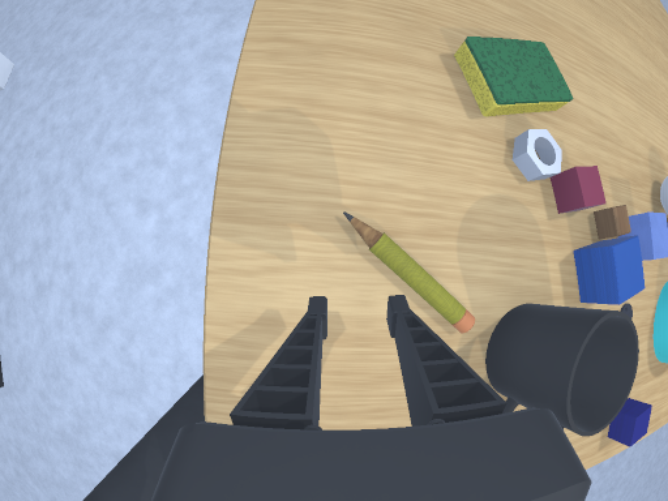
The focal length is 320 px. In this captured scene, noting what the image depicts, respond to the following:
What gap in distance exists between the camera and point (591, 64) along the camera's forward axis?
0.261m

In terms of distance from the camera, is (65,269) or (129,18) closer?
(65,269)

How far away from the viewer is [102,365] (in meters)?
0.805

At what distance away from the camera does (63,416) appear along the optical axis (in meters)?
0.762

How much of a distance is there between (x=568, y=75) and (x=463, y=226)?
9.48 inches

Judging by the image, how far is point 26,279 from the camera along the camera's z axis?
78.6 centimetres

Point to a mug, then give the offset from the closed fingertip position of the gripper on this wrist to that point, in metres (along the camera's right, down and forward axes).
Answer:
(549,358), offset (0.111, 0.031, -0.016)

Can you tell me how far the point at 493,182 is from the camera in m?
0.226

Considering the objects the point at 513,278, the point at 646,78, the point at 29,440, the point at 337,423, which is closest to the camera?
the point at 337,423

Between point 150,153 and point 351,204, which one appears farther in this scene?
point 150,153

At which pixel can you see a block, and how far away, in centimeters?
[612,222], 21.5 centimeters

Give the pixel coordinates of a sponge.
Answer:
(512, 76)

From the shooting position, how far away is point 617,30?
0.286 metres

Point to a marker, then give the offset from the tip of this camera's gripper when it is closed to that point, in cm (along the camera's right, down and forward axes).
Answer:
(414, 275), offset (3.8, -1.4, 3.3)

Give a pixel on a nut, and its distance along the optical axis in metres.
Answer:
(544,151), 0.226 metres

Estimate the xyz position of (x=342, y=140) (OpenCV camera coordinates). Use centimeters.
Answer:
(0.6, -7.6, 21.5)

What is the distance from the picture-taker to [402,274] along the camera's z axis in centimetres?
20.0

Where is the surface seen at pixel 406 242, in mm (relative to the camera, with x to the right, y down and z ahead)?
(49, -6, 214)

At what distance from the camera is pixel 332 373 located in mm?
201

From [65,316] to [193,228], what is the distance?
0.567 metres

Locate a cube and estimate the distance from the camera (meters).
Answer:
[578,189], 0.203 meters

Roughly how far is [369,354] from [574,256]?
199mm

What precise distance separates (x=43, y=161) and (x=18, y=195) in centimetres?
17.4
